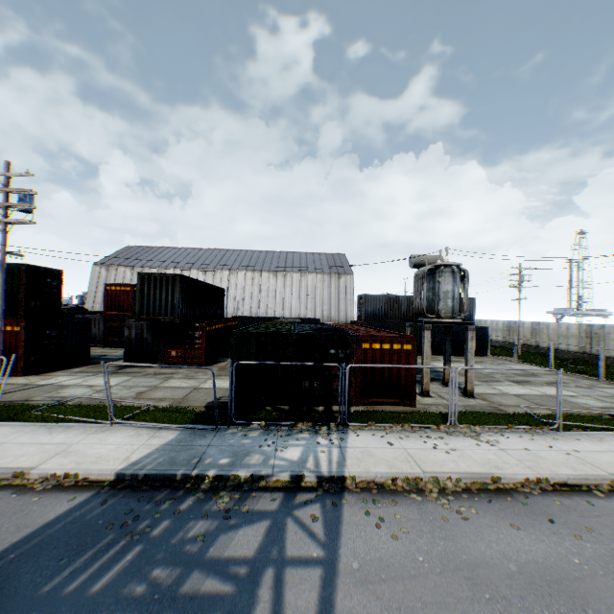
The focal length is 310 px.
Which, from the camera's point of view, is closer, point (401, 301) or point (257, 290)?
point (401, 301)

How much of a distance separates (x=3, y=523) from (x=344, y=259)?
206 ft

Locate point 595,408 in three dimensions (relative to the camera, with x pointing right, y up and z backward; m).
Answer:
(12.88, -4.52, -13.72)

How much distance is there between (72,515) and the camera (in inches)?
235

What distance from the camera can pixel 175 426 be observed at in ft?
31.6

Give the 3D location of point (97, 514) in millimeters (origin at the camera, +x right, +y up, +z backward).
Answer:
(-4105, -4067, -6012)

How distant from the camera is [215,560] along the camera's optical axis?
5000 mm

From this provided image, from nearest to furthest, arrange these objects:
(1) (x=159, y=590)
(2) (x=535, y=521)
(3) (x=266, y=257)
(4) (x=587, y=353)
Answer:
(1) (x=159, y=590)
(2) (x=535, y=521)
(4) (x=587, y=353)
(3) (x=266, y=257)

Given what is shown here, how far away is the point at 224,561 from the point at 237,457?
3.19 m

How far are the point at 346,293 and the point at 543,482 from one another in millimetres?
49797

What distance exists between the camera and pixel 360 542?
5496mm

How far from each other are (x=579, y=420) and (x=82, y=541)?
626 inches

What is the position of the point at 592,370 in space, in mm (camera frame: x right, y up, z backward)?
(21978, -4913, -23641)

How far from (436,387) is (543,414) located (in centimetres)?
489

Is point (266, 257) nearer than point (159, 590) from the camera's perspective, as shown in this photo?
No

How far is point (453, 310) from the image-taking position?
14.9 meters

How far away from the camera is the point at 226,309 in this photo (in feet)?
169

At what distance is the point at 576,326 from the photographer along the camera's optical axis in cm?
3047

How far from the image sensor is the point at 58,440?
28.7 feet

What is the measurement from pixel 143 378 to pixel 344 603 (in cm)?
1560

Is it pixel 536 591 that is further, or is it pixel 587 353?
pixel 587 353

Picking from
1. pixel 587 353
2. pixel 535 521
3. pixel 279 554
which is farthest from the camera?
pixel 587 353

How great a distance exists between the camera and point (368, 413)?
39.8 ft
